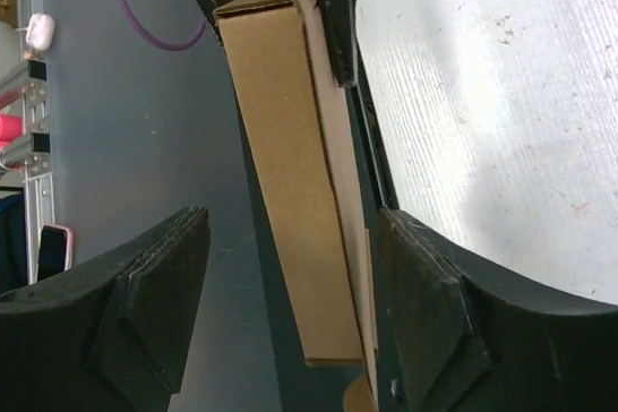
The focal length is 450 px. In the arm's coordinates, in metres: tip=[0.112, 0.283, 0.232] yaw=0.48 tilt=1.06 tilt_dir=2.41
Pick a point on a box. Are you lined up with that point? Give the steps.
Box: at (292, 103)
Spot straight below the gripper: (285, 200)
Gap right in the picture ≈ 0.018 m
Gap up in the picture ≈ 0.028 m
Picture right, in the arm's axes = (cos(yaw), sin(yaw)) = (cos(0.48), sin(0.48)) = (0.887, 0.462)
Picture up, in the arm's axes = (-sin(yaw), cos(yaw)) = (-0.462, 0.887)
Move = gap right * picture right + gap up * picture up = 0.018 * (0.887, 0.462) + 0.028 * (-0.462, 0.887) = (0.003, 0.033) m
New position = tip + move = (0.112, 0.283) + (0.003, 0.033) = (0.115, 0.316) m
Length of the move = sqrt(0.003^2 + 0.033^2) = 0.033 m
Lined up (within 0.02 m)? 0.033 >= 0.02, so no
